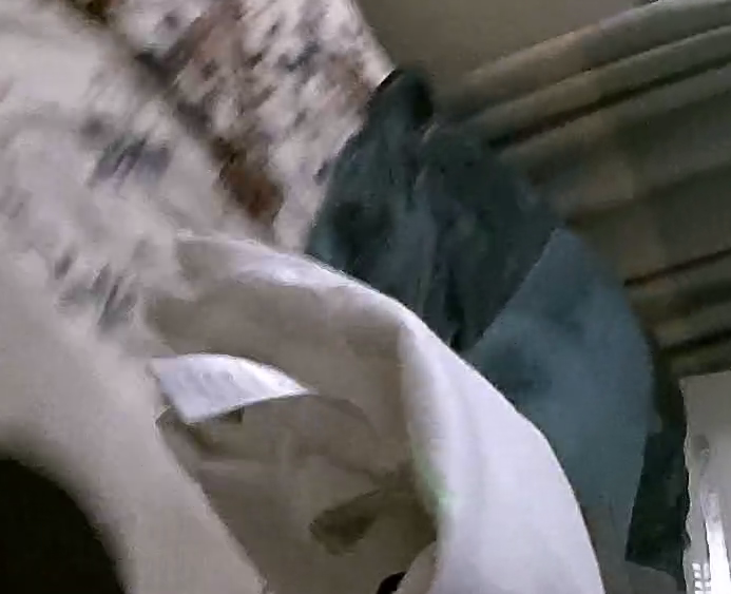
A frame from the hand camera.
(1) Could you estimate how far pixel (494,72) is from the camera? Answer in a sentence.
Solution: The distance from the camera to pixel (494,72) comes out to 52.6 inches.
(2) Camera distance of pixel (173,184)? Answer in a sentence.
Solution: The z-distance from the camera to pixel (173,184) is 26.8 inches.
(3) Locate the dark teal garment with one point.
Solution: (495,284)
